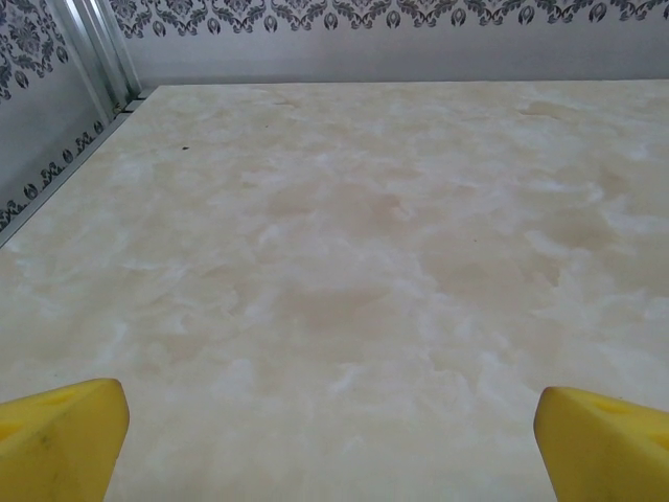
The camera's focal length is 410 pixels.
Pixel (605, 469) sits 7 cm from the camera.
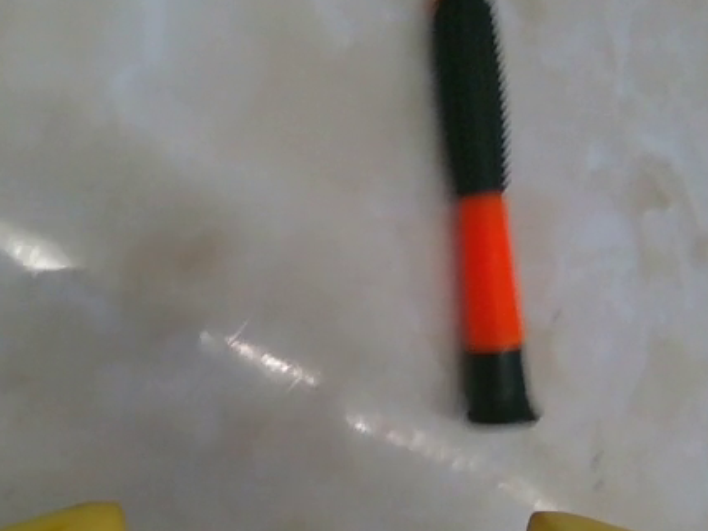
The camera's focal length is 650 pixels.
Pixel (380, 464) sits 14 cm from the camera.
